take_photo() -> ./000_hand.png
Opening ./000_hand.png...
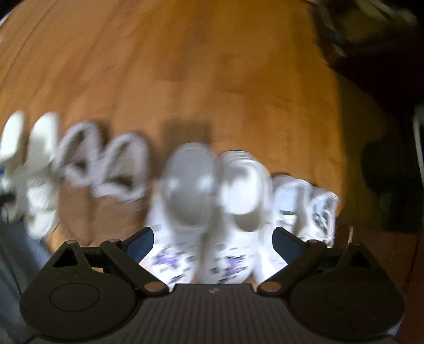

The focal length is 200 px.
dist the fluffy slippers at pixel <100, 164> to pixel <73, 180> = 7.2 cm
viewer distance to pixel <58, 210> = 32.6 cm
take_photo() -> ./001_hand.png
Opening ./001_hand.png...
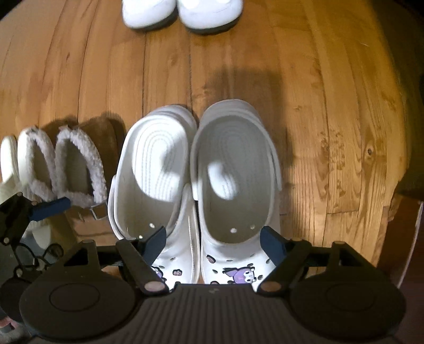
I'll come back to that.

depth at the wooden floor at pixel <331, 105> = 24.5 cm
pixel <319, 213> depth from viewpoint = 27.0 cm
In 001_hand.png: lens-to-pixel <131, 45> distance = 25.1 cm
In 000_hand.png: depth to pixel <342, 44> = 40.8 cm
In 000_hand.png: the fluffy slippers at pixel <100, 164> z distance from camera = 35.5 cm
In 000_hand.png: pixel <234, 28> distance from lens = 45.3 cm
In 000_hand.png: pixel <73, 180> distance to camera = 33.9 cm
